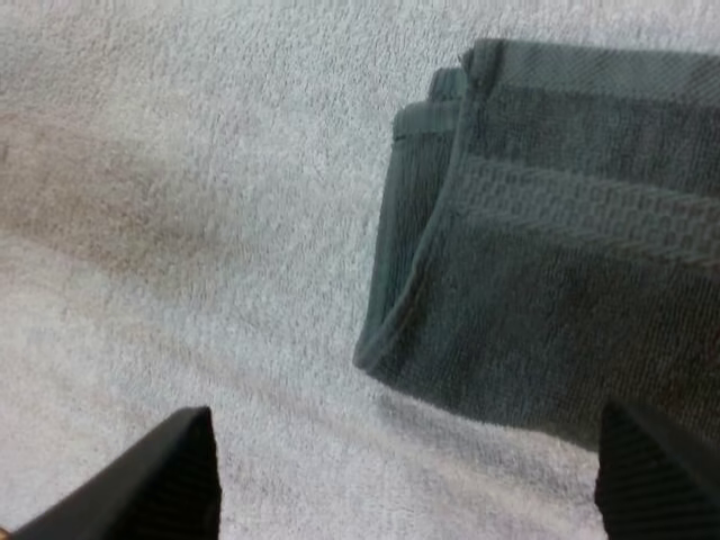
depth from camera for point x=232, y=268 36.7 cm.
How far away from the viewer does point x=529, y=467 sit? Depth: 29.5 cm.
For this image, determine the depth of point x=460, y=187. Somewhere near 30.6 cm.
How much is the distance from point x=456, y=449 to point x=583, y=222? About 11.5 cm apart.
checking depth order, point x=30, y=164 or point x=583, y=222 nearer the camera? Closer: point x=583, y=222
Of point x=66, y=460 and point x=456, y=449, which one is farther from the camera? Point x=66, y=460 is further.
